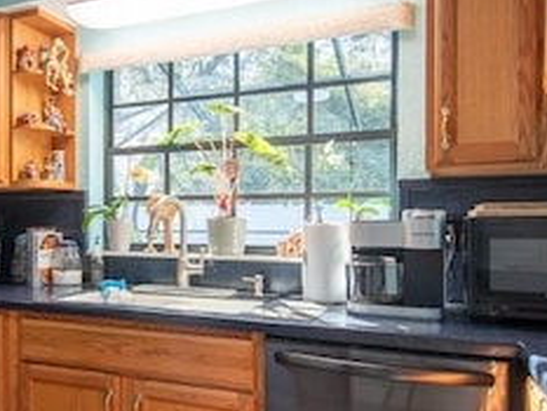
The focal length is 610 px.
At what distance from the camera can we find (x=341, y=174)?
2.76m

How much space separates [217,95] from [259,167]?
0.41 metres

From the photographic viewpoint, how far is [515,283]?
6.42 ft

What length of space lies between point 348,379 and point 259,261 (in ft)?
2.71

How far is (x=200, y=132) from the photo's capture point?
110 inches

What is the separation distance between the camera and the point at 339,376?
1.80 metres

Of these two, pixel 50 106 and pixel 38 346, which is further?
pixel 50 106

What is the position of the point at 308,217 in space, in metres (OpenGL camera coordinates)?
(0.12, -0.05, -2.77)

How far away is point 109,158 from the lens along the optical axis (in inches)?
119

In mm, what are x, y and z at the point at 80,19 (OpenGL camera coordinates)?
(-848, 810, -2568)

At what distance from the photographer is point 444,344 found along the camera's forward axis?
5.64 ft

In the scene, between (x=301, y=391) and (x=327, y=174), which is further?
(x=327, y=174)

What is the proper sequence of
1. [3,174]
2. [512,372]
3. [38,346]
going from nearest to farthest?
[512,372]
[38,346]
[3,174]

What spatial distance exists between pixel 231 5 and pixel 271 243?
103cm

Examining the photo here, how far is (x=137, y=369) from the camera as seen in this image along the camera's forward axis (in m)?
1.96

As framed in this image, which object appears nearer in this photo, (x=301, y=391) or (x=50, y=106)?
(x=301, y=391)

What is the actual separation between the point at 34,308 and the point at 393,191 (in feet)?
4.91

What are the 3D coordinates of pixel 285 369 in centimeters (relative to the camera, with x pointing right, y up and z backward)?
(1, -48, -184)

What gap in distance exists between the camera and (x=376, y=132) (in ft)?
8.89

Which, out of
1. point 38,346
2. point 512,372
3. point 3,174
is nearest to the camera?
point 512,372

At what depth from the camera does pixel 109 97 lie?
3.02m

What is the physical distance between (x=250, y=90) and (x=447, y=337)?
153cm

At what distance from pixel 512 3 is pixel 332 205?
98 centimetres
